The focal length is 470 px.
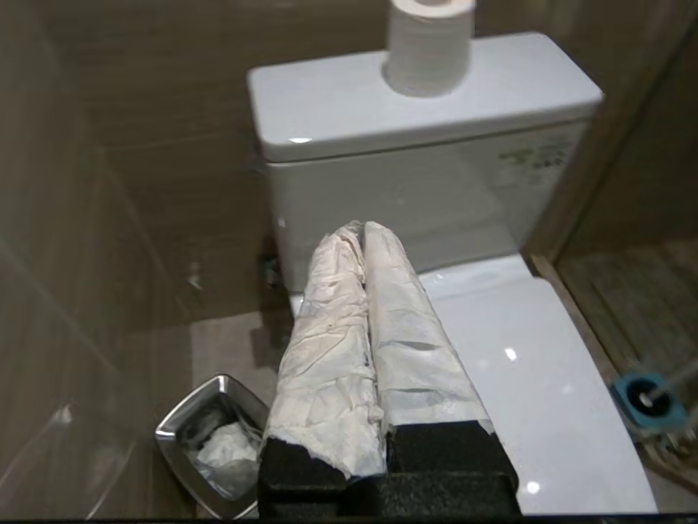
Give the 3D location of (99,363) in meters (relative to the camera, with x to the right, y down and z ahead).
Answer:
(-0.342, 0.139, 0.613)

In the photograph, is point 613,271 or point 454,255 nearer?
point 454,255

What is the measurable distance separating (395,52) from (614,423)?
0.551 m

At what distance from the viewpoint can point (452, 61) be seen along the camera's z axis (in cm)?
56.4

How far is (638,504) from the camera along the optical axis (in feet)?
1.922

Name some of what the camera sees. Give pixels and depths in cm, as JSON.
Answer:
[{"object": "tank", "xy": [421, 109], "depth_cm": 57.4}]

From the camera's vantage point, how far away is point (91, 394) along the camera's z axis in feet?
1.876

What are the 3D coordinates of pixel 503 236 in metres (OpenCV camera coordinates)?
(0.248, -0.040, 0.787)

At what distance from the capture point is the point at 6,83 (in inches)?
18.50

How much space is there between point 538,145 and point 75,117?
2.112 ft

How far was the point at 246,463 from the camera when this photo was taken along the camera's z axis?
0.789m

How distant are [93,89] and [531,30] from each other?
682mm

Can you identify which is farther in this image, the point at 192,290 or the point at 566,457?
the point at 192,290

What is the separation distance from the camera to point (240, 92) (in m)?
0.733

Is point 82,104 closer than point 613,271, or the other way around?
point 82,104

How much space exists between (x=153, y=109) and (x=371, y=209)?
38.1 cm

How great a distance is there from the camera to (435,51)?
542 millimetres

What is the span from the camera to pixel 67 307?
21.35 inches
